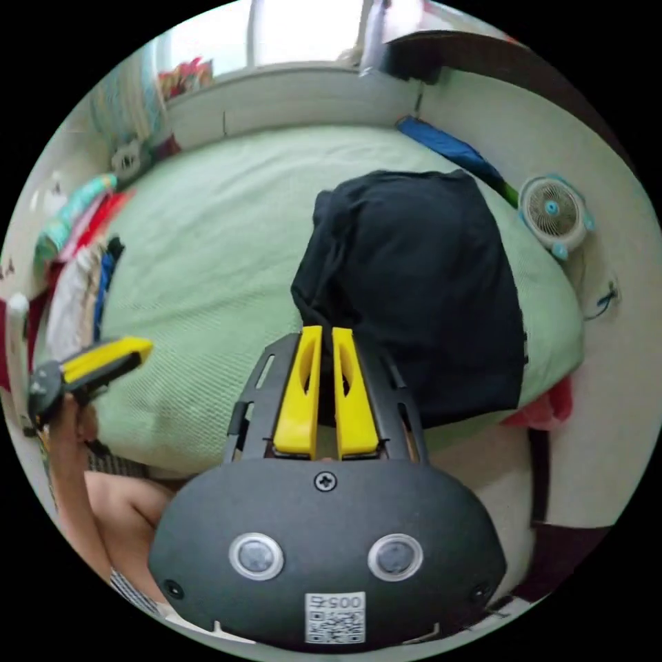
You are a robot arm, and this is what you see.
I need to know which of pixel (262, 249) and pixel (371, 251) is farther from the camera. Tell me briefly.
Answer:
Pixel (262, 249) is further.
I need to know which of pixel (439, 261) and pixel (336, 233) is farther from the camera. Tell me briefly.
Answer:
Pixel (336, 233) is further.
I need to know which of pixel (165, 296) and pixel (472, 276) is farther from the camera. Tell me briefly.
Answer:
Pixel (165, 296) is further.
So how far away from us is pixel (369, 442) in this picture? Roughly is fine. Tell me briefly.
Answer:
0.06 meters.
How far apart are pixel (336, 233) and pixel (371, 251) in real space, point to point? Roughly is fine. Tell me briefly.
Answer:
Approximately 0.05 meters.
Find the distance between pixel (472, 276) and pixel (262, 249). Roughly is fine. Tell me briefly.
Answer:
Roughly 0.32 meters in a straight line.
